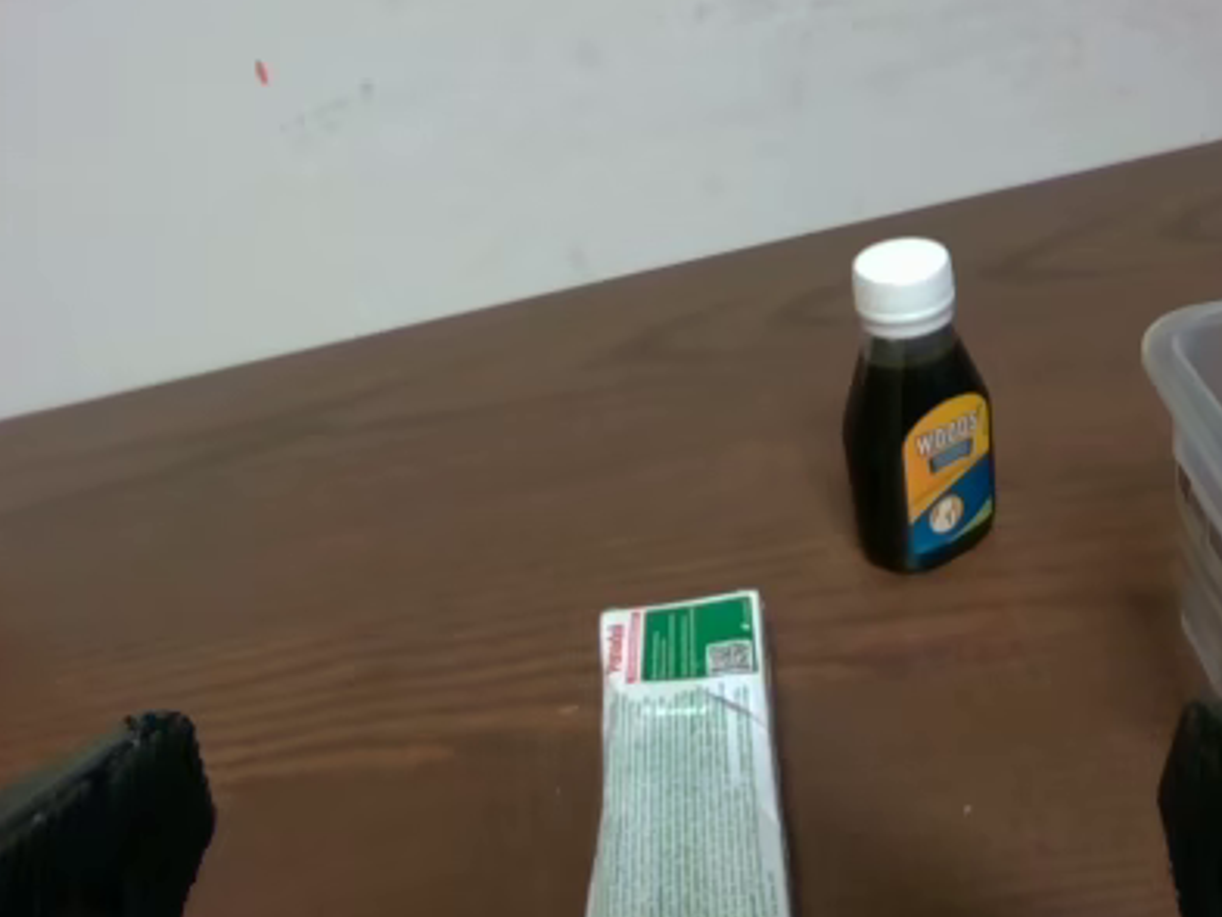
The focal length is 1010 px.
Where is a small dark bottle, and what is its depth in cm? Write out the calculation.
Pixel: (918, 399)
Opposite edges: (845, 408), (991, 401)
Size in the image = √((991 - 845)² + (408 - 401)²) = 146 px
Real size ≈ 4.6 cm
Depth = focal length × real size / size in the image = 1010 × 4.6 / 146 = 31.8 cm
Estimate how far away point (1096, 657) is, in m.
0.302
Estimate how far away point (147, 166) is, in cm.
57.7
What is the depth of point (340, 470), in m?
0.499
